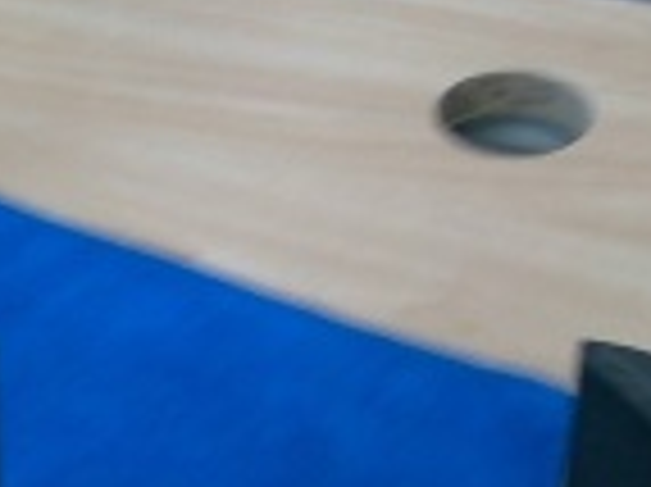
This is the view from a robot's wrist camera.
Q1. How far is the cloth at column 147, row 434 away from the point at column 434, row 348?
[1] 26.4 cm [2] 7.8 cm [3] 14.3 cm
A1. 2

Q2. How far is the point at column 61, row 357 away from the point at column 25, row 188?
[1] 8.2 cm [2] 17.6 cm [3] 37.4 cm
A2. 1

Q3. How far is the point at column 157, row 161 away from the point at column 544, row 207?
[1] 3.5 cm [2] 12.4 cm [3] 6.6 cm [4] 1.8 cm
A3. 2

